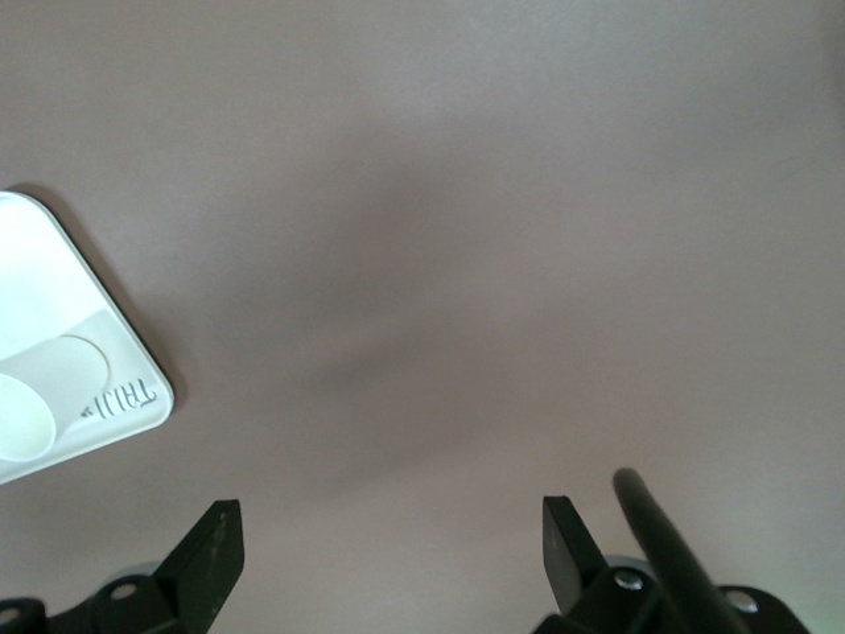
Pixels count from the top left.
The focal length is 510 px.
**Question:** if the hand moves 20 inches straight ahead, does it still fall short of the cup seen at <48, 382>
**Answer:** no

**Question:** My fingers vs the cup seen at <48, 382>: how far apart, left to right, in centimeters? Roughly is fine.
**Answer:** Estimate: 26 centimeters to the left.

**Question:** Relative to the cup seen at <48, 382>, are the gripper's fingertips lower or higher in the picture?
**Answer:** In the picture, the gripper's fingertips appear lower than the cup seen at <48, 382>.

